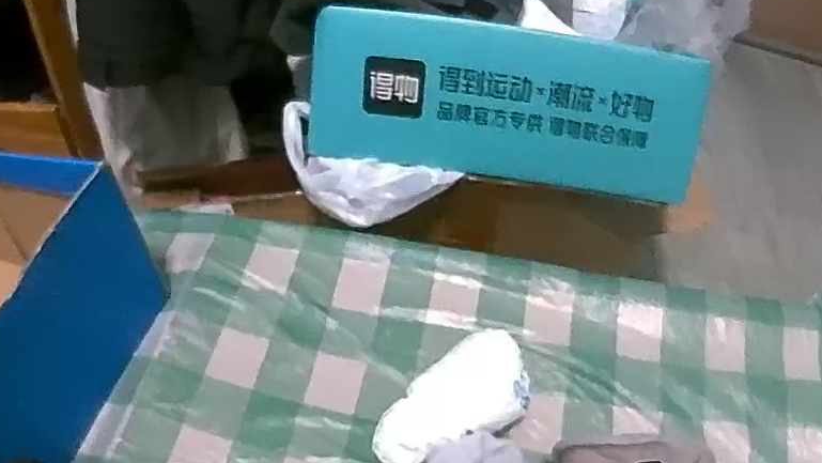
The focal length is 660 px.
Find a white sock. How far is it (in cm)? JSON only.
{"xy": [477, 390], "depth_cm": 33.4}
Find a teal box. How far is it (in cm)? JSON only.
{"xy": [412, 91], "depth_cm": 53.6}
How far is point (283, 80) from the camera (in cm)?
93.1
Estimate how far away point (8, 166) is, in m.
0.35
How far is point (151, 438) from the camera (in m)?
0.35
